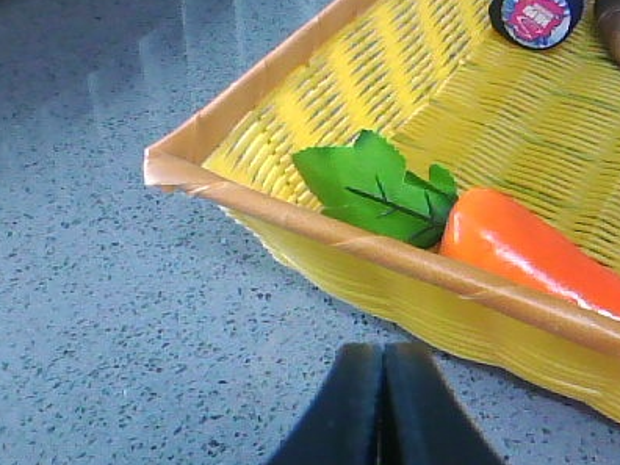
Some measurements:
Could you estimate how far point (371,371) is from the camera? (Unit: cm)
10.1 cm
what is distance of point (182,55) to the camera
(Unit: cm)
47.1 cm
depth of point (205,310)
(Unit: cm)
32.4 cm
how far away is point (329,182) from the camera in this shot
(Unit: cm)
29.0 cm
